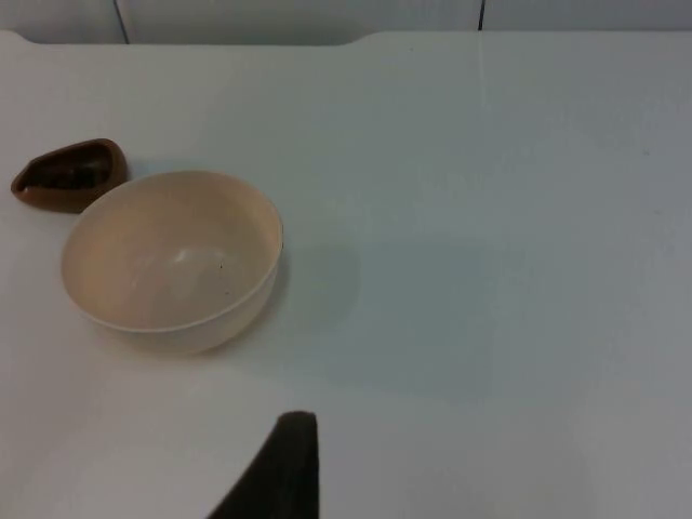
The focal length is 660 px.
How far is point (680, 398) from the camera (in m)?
0.425
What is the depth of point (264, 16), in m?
0.726
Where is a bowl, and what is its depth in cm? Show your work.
Position in the image: (171, 256)
Edges: (86, 210), (267, 301)
Apparent span = √((267 - 86)² + (301 - 210)²) = 203 px
Actual span ≈ 14.3 cm
Depth = focal length × actual span / apparent span = 660 × 14.3 / 203 = 46.5 cm
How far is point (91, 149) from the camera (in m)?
0.567
